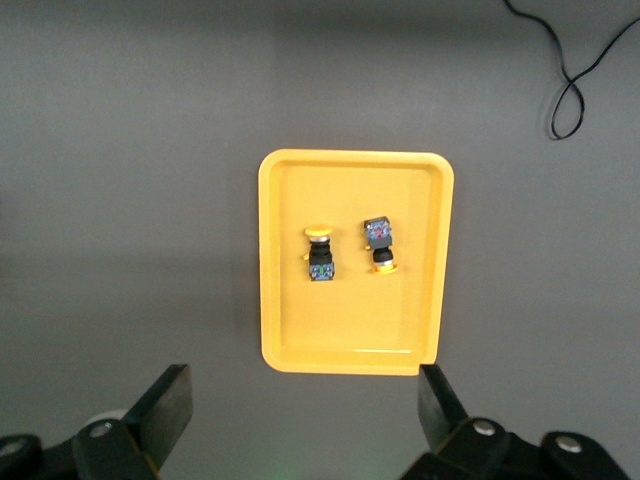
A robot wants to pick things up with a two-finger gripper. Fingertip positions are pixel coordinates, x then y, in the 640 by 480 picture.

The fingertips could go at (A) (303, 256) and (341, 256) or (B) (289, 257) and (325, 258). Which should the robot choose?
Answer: A

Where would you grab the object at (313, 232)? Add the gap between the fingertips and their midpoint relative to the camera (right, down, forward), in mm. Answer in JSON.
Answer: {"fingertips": [[302, 252], [338, 250]], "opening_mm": 52, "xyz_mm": [-3, 14, 572]}

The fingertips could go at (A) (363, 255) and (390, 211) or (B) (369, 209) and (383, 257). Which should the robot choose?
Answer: A

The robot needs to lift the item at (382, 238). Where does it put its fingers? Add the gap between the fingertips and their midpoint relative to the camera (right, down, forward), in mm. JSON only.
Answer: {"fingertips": [[358, 247], [398, 239]], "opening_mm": 58, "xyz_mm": [81, 3, 567]}

